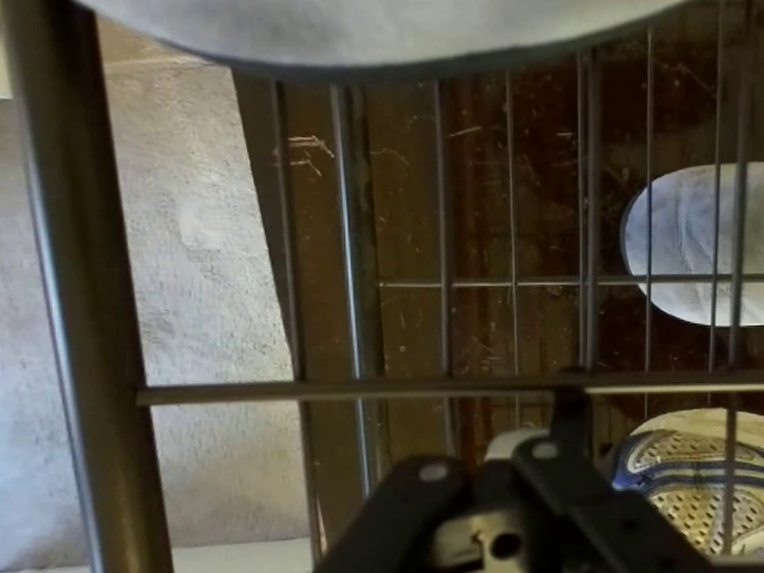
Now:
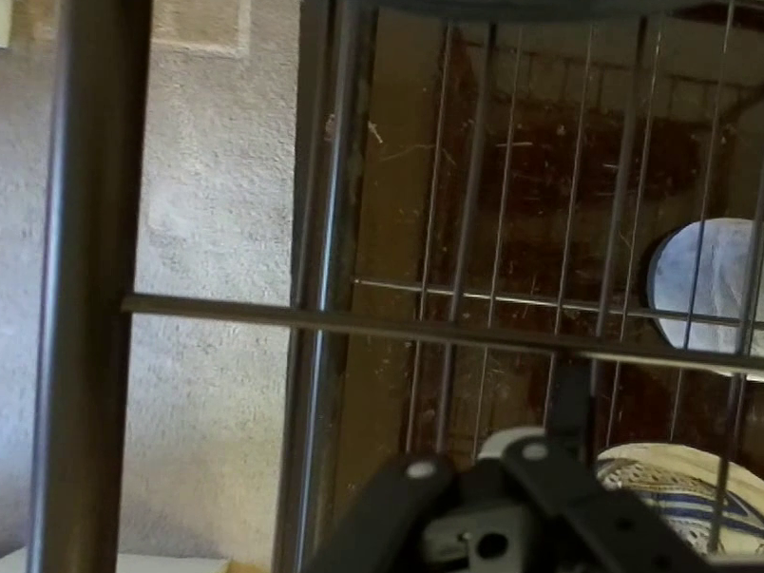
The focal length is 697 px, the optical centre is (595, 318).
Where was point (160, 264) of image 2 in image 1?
[202, 278]
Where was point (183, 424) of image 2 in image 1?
[259, 421]
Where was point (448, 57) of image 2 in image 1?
hidden
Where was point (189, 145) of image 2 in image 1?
[201, 158]
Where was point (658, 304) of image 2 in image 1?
[634, 269]
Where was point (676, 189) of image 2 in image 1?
[635, 145]
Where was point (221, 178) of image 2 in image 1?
[237, 184]
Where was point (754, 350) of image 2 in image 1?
[742, 301]
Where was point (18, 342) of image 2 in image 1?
hidden
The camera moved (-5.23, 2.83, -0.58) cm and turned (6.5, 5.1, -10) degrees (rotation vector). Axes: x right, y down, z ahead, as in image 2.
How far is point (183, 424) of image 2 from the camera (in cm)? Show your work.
Match in image 1: (259, 421)
Lens distortion: small
With the camera's turn undone = (259, 421) rotated by (-6.5, -5.1, 10) degrees = (150, 440)
Shift in x = 150 - 183 = -33 px
Pixels from centre = 150 - 595 = -445 px
Depth = (focal length · move right - pixels from centre · move ahead) / shift = (697 · (-5.23) - (-445) · (-0.58)) / (-33) = (-3645.31 - 258.1) / (-33) = -3903.41 / (-33) = 118.3 cm
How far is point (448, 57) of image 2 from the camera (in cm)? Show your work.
Match in image 1: hidden, so can't triangulate
Depth ≈ 43.1 cm
